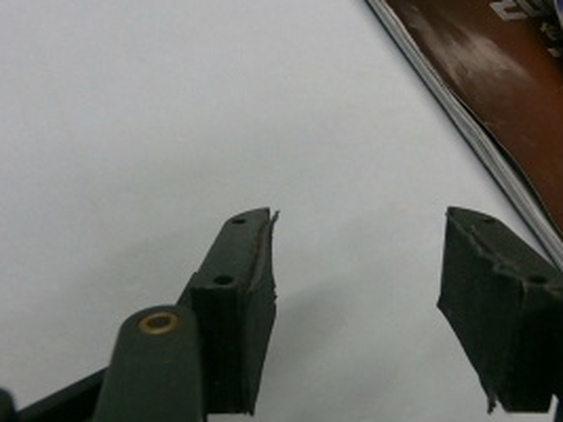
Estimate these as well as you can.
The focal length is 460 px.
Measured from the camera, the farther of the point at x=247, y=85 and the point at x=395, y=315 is the point at x=247, y=85.
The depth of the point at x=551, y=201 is 0.16 metres.
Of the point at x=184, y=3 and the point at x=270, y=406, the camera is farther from the point at x=184, y=3.
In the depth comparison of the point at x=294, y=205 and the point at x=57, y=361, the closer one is the point at x=57, y=361.
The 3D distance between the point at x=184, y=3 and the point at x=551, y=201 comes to 0.17 metres.
